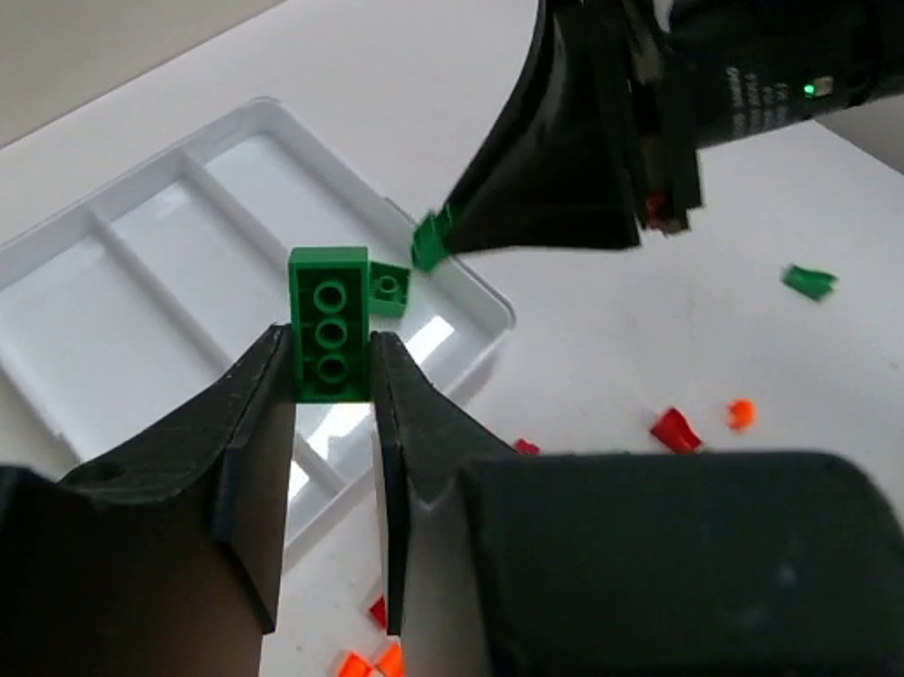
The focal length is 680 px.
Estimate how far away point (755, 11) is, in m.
0.217
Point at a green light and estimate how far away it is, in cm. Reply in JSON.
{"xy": [810, 91], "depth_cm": 21.9}
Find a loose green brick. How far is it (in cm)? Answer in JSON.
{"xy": [391, 288], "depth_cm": 48.3}
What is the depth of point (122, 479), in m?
0.072
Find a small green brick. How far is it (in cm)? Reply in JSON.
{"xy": [429, 244], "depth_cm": 31.2}
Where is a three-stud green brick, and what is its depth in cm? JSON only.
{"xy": [328, 321], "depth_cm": 13.6}
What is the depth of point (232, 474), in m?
0.076
